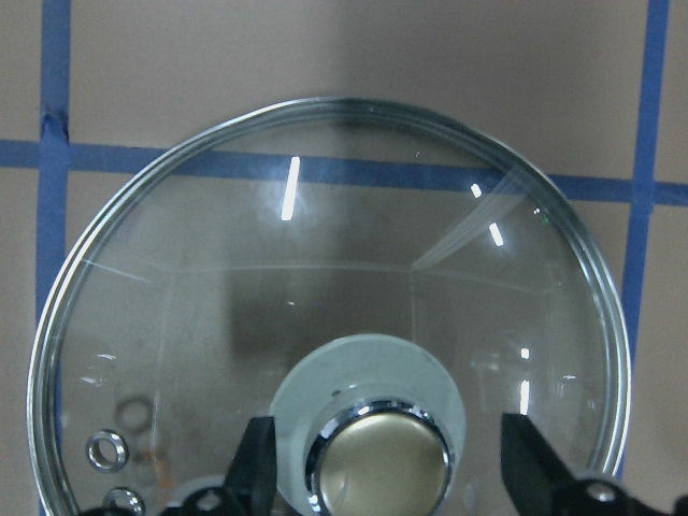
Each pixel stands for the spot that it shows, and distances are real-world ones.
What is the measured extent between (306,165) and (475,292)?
88 millimetres

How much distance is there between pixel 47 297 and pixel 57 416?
0.152 ft

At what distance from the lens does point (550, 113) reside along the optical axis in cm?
20.6

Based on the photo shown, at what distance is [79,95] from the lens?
18.1cm

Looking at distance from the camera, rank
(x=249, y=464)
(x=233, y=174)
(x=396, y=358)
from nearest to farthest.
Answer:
1. (x=249, y=464)
2. (x=396, y=358)
3. (x=233, y=174)

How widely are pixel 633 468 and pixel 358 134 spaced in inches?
7.67

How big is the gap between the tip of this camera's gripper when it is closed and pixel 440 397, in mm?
23

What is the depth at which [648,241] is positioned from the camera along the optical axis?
0.713ft

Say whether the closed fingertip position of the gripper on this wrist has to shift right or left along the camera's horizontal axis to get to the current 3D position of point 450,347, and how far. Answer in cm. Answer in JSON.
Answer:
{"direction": "right", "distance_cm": 3.1}

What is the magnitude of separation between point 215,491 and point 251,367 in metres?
0.091

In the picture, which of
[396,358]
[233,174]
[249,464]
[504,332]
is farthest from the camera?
[504,332]

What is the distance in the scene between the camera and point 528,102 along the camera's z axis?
0.204m

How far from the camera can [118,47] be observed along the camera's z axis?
181 millimetres

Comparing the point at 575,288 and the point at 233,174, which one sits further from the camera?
the point at 575,288

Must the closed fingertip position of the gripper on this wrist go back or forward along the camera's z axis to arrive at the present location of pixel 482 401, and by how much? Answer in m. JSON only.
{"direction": "forward", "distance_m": 0.053}

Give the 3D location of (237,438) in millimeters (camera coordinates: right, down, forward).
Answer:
(-45, 73, 201)

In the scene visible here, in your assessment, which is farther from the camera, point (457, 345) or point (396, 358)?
point (457, 345)

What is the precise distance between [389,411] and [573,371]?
11.5cm

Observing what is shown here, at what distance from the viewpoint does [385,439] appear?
142 millimetres

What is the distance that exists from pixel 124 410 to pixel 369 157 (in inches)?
5.43

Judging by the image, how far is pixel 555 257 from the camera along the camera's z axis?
212 mm

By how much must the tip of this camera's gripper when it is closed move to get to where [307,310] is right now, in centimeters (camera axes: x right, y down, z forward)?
(-2.8, -3.7, 3.9)

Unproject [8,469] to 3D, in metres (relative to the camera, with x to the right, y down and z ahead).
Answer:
(-0.131, 0.082, 0.189)

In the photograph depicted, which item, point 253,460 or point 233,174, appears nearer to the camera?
point 253,460

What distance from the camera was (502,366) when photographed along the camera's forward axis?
0.700 ft

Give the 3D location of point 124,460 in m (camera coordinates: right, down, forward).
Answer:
(-0.088, 0.080, 0.195)

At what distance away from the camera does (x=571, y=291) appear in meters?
0.214
